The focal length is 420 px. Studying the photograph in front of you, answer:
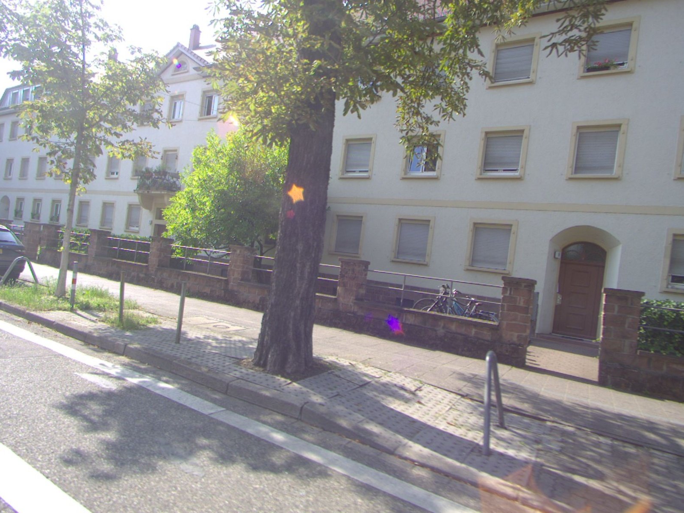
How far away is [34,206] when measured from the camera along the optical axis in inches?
1200

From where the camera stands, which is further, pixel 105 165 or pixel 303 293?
pixel 105 165

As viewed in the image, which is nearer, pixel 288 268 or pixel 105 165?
pixel 288 268

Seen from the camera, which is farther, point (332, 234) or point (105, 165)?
point (105, 165)

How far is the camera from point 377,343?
8.62 m

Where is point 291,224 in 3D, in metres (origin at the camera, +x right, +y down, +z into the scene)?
(-0.62, -0.37, 5.12)

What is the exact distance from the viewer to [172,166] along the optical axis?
905 inches

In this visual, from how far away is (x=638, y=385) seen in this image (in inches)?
272

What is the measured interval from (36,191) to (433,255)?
1184 inches

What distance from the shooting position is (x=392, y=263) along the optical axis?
15.8m

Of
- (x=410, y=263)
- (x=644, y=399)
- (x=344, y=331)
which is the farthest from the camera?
(x=410, y=263)

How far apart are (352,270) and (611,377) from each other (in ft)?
17.3

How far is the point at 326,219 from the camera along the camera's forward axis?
17.7 ft

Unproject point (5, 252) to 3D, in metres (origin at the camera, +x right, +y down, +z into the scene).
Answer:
(-8.66, -0.11, 10.55)

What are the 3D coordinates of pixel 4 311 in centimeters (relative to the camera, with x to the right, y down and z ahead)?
(-624, 99, 755)

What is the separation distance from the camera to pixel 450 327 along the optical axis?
8570mm

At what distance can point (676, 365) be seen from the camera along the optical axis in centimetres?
681

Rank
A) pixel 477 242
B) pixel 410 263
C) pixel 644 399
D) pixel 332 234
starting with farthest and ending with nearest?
pixel 332 234 → pixel 410 263 → pixel 477 242 → pixel 644 399

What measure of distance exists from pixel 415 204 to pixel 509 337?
8.25m

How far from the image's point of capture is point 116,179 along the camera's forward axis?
2520cm

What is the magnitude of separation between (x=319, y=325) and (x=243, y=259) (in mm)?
3205

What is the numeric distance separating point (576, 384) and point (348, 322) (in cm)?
455

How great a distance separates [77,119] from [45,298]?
3.55m
